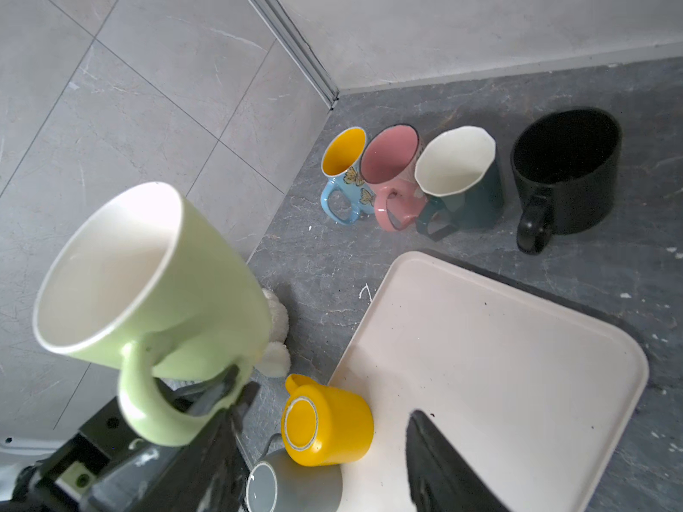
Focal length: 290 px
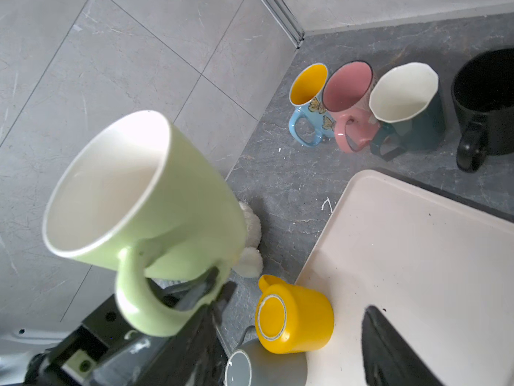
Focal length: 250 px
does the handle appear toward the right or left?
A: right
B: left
A
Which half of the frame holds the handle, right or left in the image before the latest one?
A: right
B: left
A
